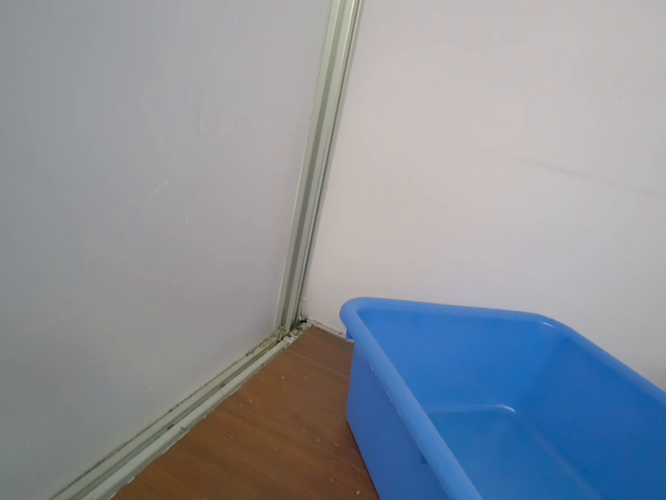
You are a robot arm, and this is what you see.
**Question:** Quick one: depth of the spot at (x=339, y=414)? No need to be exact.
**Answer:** 42 centimeters.

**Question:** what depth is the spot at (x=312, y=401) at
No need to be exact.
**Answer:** 43 centimeters.

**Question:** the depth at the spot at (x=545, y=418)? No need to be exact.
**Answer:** 45 centimeters.

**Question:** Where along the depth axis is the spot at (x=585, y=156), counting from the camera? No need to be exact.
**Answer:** 46 centimeters.

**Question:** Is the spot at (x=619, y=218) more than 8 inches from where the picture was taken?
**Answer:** Yep.

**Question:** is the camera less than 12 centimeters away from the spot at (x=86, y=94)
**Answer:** Nope.

